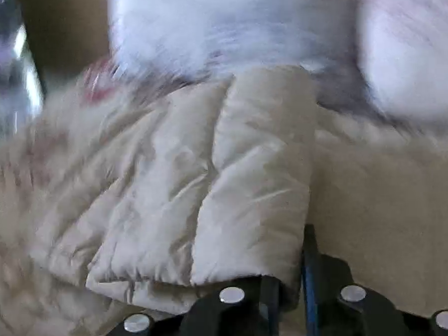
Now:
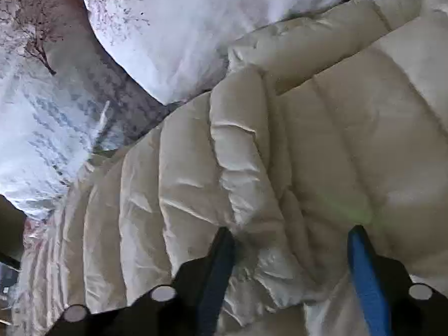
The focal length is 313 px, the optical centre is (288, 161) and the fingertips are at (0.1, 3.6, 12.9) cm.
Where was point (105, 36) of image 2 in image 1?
[385, 21]
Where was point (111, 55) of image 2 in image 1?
[359, 33]
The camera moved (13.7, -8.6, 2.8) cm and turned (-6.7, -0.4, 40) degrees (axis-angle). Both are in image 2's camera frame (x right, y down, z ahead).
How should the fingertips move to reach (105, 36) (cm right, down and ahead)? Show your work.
Match in image 1: (385, 21)
Lens distortion: too large to triangulate
Depth by eye ≈ 24.2 cm
Right of the camera ≈ -17.3 cm
Down from the camera ≈ -11.8 cm
Offset = (right, down, depth) − fingertips = (-17.3, -11.8, 24.2) − (0.1, 3.6, 12.9) = (-17.4, -15.4, 11.3) cm
If I closed now, would that point be between the fingertips? no
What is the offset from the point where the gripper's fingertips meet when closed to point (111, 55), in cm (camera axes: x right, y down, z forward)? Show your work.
Match in image 1: (359, 33)
Lens distortion: too large to triangulate
Depth by eye ≈ 26.4 cm
Right of the camera ≈ -17.8 cm
Down from the camera ≈ -10.6 cm
Offset = (right, down, depth) − fingertips = (-17.8, -10.6, 26.4) − (0.1, 3.6, 12.9) = (-17.9, -14.2, 13.5) cm
If I closed now, would that point be between the fingertips? no
